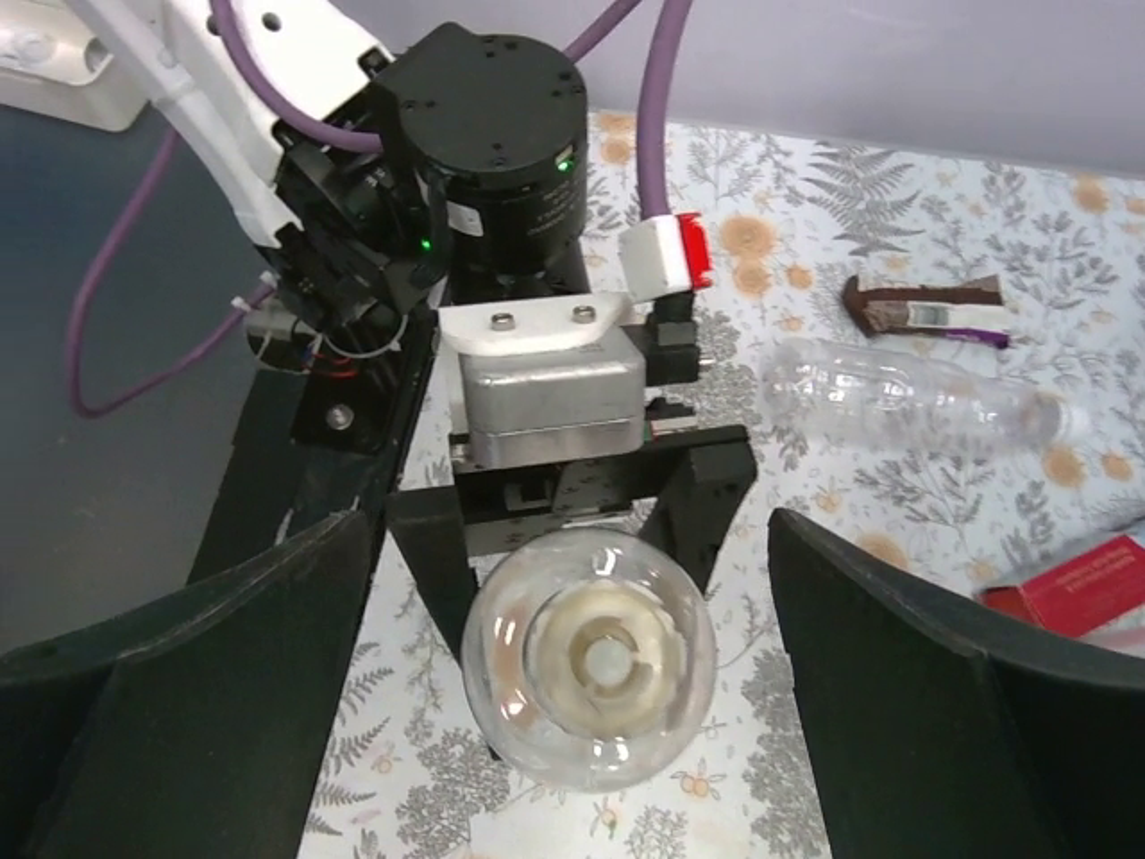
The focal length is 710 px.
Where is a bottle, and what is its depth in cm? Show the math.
Location: (856, 394)
Edges: (917, 448), (930, 360)
Size in the image = sqrt((930 - 917)**2 + (448 - 360)**2) = 89 px
Physical size ~ 6.5 cm
Distance = focal length * physical size / size in the image = 710 * 6.5 / 89 = 51.9 cm
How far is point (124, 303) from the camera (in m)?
0.564
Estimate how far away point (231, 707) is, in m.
0.090
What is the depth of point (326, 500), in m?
0.498
